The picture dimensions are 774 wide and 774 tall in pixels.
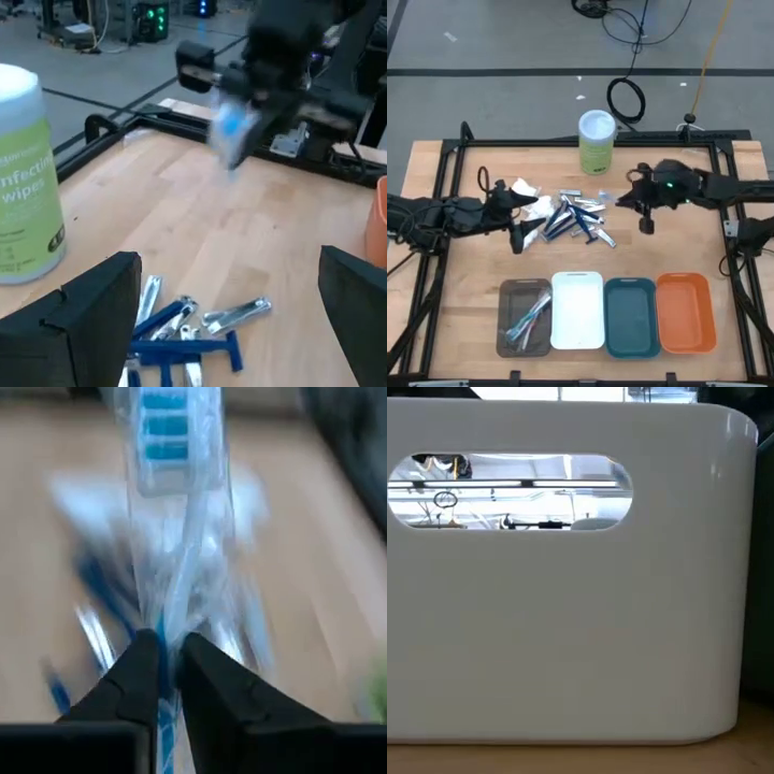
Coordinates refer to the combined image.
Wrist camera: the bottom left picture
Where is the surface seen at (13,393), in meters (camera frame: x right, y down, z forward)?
(-0.258, -0.270, 0.506)

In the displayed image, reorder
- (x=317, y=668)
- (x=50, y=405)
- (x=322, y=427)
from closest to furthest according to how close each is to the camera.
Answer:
(x=317, y=668) < (x=50, y=405) < (x=322, y=427)

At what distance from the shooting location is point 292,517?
45.3 cm

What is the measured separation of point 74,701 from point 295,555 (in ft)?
0.87

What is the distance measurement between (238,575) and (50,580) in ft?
0.58

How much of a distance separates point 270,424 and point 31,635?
481 millimetres

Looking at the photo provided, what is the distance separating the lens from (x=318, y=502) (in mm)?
482

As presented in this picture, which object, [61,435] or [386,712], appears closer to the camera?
[386,712]

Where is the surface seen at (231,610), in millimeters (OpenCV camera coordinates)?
(31, 26, 339)

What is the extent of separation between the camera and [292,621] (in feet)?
1.16

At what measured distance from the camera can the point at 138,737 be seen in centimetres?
3.4

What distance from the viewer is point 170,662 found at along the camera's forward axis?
10.3 cm

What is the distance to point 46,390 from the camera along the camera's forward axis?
518 mm

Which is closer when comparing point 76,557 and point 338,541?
point 76,557

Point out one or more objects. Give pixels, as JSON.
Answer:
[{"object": "clear toothbrush", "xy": [164, 498]}]

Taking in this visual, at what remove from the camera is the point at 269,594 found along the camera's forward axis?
0.37 meters

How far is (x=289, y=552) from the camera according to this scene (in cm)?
41.1

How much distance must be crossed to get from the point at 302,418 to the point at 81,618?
1.594 ft
